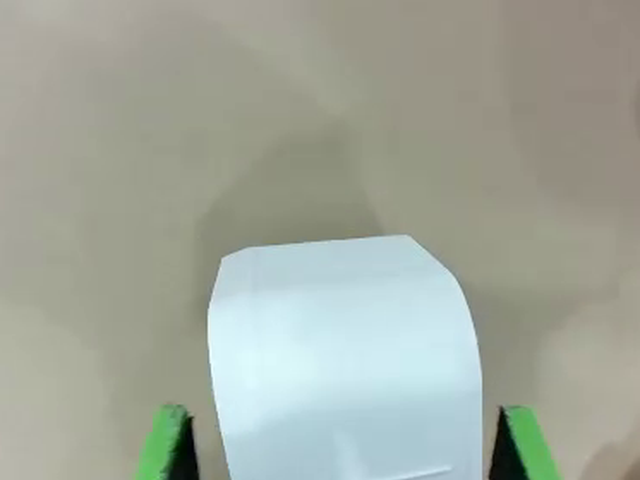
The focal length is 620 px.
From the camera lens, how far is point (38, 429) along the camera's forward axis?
174mm

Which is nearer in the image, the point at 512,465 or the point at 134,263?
the point at 512,465

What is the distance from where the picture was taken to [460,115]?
0.539 ft

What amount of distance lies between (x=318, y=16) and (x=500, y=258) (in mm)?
84

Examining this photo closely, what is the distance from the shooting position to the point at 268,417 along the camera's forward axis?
4.07 inches

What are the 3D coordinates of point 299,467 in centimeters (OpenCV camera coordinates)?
(-0.4, 4.1, 10.5)

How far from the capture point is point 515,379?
7.09 inches

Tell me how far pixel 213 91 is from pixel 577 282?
0.119 metres

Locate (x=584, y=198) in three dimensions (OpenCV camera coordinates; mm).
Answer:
(78, -13, 171)

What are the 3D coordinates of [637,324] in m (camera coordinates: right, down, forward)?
(0.102, 0.026, 0.180)

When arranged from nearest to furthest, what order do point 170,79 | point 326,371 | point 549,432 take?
point 326,371 → point 170,79 → point 549,432

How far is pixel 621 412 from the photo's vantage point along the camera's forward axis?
0.186 meters

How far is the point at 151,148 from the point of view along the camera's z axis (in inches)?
6.34

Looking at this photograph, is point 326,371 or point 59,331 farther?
point 59,331

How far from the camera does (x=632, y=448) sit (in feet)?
0.619

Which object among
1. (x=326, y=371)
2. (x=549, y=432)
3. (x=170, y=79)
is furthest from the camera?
(x=549, y=432)

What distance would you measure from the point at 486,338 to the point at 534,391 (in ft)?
0.085

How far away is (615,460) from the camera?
189 millimetres

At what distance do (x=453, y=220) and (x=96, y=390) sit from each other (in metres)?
0.115

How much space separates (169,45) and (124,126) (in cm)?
2.5

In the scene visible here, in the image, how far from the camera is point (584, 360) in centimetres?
18.1
